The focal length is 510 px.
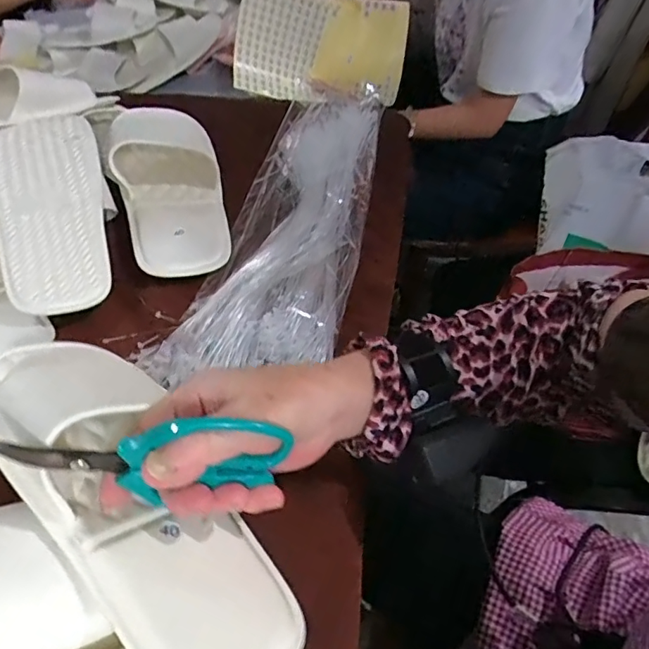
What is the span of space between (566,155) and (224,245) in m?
0.575

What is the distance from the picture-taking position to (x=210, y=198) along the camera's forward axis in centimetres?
55.2

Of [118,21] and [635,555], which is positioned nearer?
[635,555]

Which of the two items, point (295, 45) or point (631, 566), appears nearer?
point (631, 566)

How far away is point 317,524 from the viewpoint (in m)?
0.311

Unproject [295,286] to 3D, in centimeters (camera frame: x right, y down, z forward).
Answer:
(-2.5, -3.2, 43.3)

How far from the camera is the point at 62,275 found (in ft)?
1.432

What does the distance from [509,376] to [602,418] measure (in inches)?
2.86

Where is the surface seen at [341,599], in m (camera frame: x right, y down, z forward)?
(0.009, 0.154, 0.288)

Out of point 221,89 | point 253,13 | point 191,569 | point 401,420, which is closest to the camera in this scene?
point 191,569

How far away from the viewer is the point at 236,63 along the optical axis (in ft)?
2.826

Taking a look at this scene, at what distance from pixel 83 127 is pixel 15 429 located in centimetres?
38.2

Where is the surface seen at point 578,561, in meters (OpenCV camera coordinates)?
(0.245, 0.228, 0.494)

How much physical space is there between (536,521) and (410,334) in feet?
1.019

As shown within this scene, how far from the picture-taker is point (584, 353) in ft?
1.091

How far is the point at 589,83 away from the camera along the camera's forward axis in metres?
0.936

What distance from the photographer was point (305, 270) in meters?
0.450

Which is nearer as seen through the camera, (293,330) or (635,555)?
(293,330)

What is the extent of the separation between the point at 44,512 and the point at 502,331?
0.292 metres

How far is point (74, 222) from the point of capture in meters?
0.467

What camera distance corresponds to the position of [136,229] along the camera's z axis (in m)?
0.501

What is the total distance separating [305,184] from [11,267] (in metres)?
0.296

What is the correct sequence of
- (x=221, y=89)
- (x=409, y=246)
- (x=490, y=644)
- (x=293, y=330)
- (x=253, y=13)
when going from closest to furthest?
(x=293, y=330), (x=490, y=644), (x=253, y=13), (x=221, y=89), (x=409, y=246)
